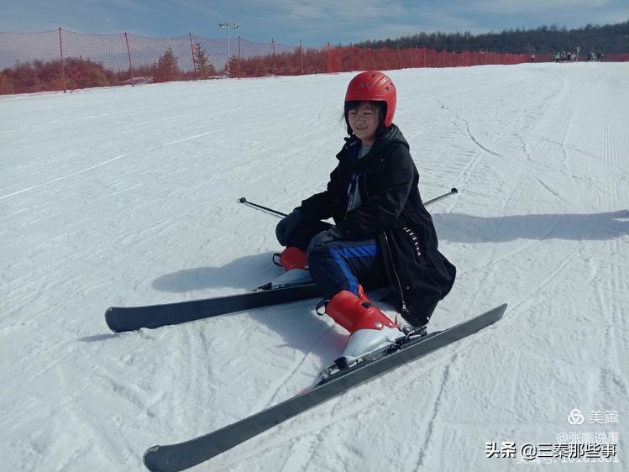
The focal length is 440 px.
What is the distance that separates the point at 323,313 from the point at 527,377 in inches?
46.8

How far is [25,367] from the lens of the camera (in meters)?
2.37

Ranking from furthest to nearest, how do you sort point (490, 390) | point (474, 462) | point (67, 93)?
1. point (67, 93)
2. point (490, 390)
3. point (474, 462)

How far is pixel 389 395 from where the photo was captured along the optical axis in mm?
2148

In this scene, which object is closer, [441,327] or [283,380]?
[283,380]

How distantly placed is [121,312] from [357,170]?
170 centimetres

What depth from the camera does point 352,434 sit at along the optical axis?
1922 mm

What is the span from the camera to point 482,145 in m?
6.81

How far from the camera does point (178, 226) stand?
4244mm

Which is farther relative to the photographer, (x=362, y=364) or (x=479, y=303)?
(x=479, y=303)

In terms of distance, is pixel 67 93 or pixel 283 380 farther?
pixel 67 93

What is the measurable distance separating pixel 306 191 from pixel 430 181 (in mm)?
1503

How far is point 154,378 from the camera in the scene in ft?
7.45

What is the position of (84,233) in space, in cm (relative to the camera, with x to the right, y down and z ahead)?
(-213, -3, 409)

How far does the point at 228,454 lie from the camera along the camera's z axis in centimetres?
186

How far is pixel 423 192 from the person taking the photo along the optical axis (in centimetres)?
495

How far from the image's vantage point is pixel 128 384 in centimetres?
223

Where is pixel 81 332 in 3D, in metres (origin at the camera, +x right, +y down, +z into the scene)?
(-1.42, 0.58, 2.68)

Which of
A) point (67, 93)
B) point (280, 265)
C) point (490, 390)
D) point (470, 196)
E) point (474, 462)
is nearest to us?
point (474, 462)

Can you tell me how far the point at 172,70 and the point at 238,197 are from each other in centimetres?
1853

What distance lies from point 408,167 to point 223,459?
1.88 metres

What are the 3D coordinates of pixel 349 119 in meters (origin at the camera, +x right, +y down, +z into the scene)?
(0.23, -0.75, 2.84)

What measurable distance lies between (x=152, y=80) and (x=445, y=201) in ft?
60.5
